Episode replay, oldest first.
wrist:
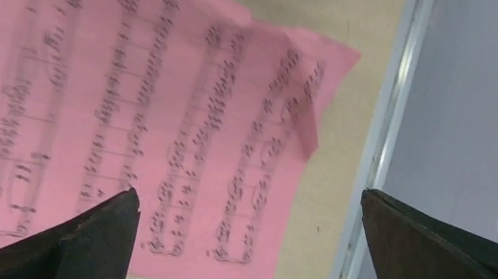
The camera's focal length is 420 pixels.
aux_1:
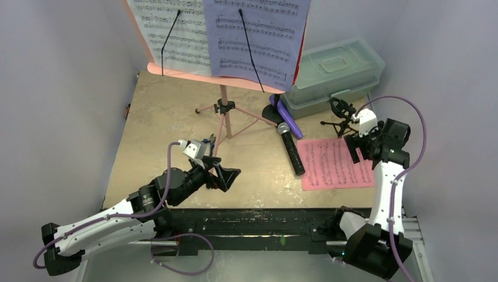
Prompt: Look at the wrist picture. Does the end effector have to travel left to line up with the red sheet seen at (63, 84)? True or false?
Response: true

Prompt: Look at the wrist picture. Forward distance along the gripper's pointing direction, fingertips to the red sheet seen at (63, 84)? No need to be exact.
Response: about 118 mm

